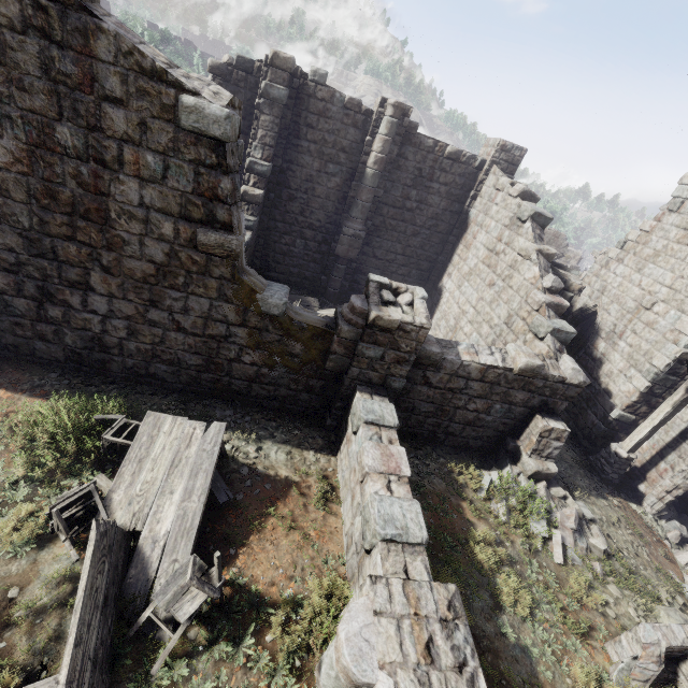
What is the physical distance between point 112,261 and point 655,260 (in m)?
16.0

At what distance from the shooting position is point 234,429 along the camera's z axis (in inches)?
302

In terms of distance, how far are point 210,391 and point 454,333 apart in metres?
9.51

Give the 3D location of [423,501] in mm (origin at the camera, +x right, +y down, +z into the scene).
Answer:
(1746, 3480, 7602)

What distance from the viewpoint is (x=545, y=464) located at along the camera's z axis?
8844 mm

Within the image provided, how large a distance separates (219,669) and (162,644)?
2.51 feet

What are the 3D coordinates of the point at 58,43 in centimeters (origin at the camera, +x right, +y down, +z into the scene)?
(-395, -416, 476)

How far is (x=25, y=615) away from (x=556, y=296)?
12383 millimetres

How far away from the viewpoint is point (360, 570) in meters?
5.17

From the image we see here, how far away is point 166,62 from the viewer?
17.0 feet

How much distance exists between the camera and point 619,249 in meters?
13.5

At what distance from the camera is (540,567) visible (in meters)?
7.09

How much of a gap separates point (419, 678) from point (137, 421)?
5.79 metres

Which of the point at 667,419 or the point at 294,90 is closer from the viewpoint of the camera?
the point at 667,419

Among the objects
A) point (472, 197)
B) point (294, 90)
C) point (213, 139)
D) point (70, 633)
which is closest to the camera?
point (70, 633)

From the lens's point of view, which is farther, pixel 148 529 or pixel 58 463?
pixel 58 463

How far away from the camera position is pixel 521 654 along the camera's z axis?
5508 millimetres

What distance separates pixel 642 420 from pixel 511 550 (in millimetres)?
7886

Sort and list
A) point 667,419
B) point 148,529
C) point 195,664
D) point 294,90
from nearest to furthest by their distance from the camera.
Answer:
point 195,664
point 148,529
point 667,419
point 294,90

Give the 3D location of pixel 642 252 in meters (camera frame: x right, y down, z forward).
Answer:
(10.81, -3.33, 12.47)

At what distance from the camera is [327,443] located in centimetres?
820

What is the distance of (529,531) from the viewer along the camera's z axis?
7711 millimetres

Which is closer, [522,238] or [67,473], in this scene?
[67,473]
